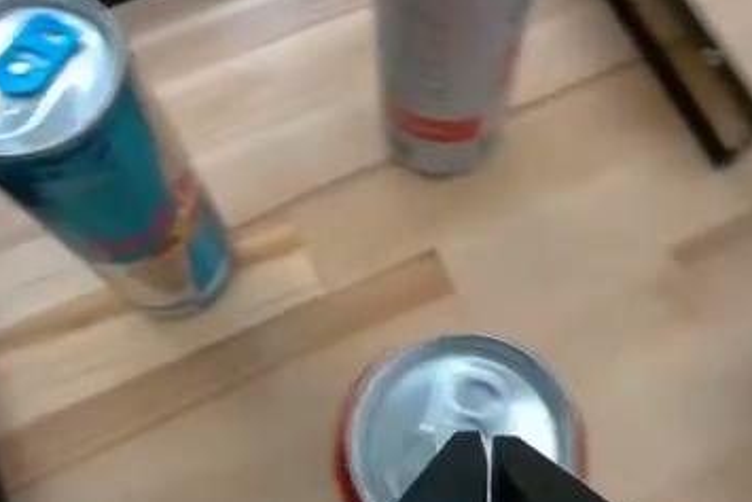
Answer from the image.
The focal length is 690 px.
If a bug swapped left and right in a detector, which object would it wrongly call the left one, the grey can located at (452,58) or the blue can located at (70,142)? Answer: the grey can
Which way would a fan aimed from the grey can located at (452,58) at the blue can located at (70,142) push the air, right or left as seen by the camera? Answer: left
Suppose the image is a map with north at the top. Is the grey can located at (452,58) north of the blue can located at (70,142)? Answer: yes
